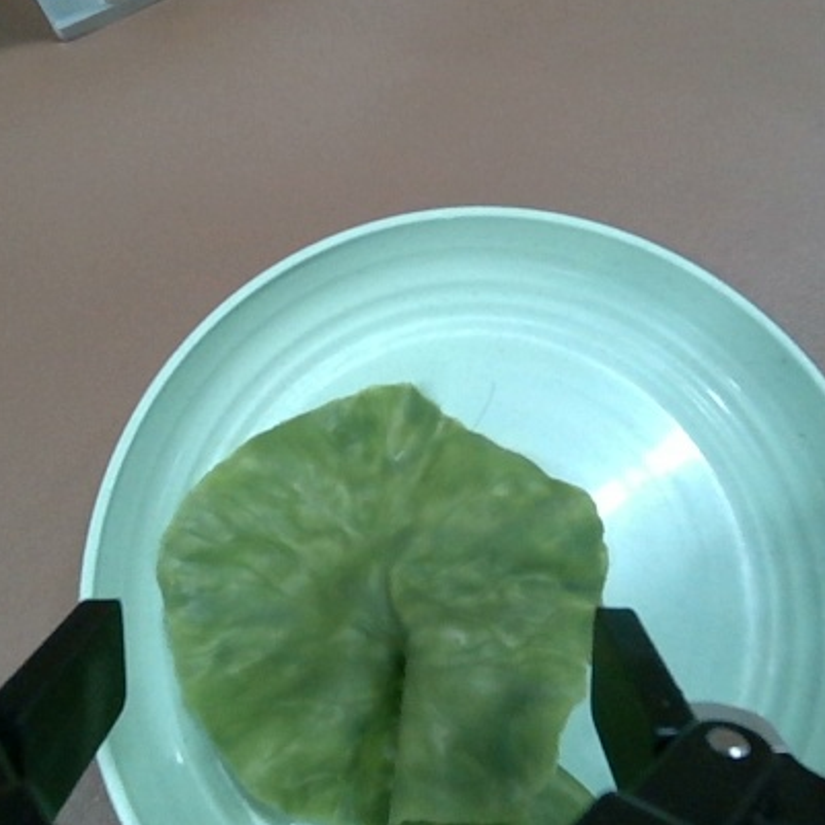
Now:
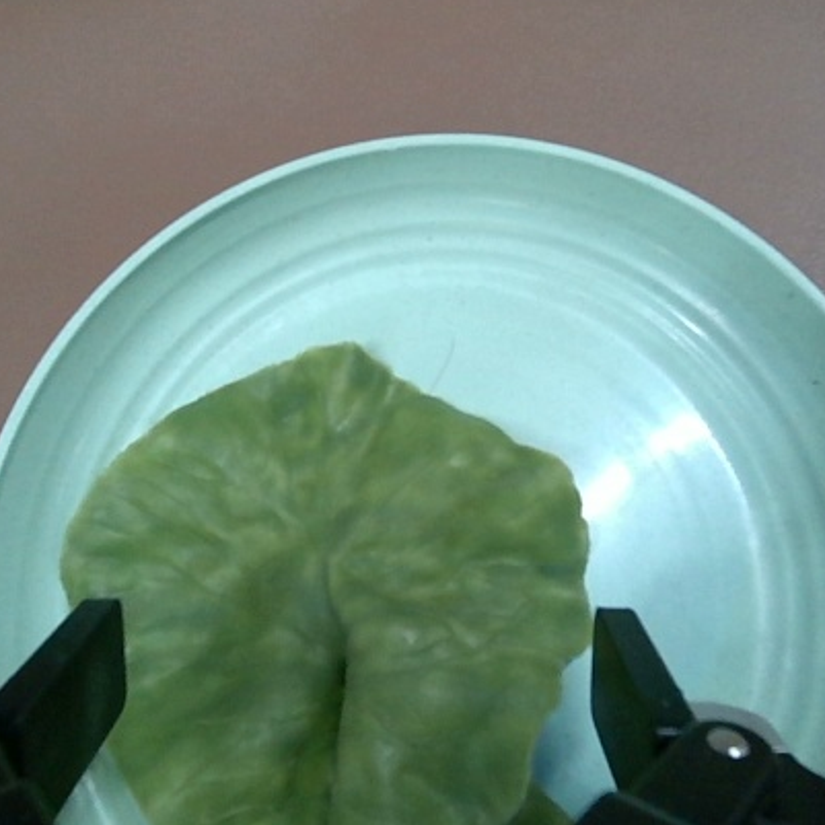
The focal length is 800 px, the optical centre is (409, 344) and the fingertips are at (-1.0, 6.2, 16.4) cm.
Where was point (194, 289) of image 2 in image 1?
[272, 331]
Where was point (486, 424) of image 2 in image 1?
[523, 460]
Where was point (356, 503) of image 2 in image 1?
[413, 523]
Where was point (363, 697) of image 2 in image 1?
[422, 686]
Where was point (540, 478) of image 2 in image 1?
[569, 508]
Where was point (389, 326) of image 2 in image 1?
[439, 368]
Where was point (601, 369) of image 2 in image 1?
[620, 413]
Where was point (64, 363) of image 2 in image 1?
[165, 394]
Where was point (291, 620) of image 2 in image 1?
[357, 620]
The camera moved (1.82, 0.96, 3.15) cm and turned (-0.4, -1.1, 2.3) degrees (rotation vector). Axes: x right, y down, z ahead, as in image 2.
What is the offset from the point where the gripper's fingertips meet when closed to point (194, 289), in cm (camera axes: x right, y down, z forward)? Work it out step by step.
Match in image 1: (272, 331)
Lens distortion: small
Without the rotation = (272, 331) rotated by (0.4, 1.1, -2.3) degrees = (287, 331)
Disparity in x = 287 - 194 = 93 px
Pixels from centre = 287 - 409 = -122 px
Depth = (focal length * move right - pixels from centre * move ahead) / disparity = (800 * 1.82 - (-122) * 3.15) / 93 = (1456 - (-384.3)) / 93 = 1840.3 / 93 = 19.8 cm
Right of the camera = (x - centre x) * depth / focal length = (194 - 409) * 19.8 / 800 = -5.3 cm
Down from the camera = (y - centre y) * depth / focal length = (289 - 344) * 19.8 / 800 = -1.4 cm
From the fingertips = (right, down, depth) - fingertips = (-5.3, -1.4, 19.8) - (-1.0, 6.2, 16.4) = (-4.3, -7.6, 3.4) cm
Would the fingertips close on that exact spot? no
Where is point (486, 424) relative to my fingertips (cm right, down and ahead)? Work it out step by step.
Match in image 1: (523, 460)
Lens distortion: small
Without the rotation = (523, 460) rotated by (0.4, 1.1, -2.3) degrees = (543, 450)
Disparity in x = 543 - 486 = 57 px
Pixels from centre = 543 - 409 = 134 px
Depth = (focal length * move right - pixels from centre * move ahead) / disparity = (800 * 1.82 - 134 * 3.15) / 57 = (1456 - 422.1) / 57 = 1033.9 / 57 = 18.1 cm
Right of the camera = (x - centre x) * depth / focal length = (486 - 409) * 18.1 / 800 = 1.7 cm
Down from the camera = (y - centre y) * depth / focal length = (424 - 344) * 18.1 / 800 = 1.8 cm
From the fingertips = (right, down, depth) - fingertips = (1.7, 1.8, 18.1) - (-1.0, 6.2, 16.4) = (2.7, -4.4, 1.7) cm
Would the fingertips close on that exact spot? no
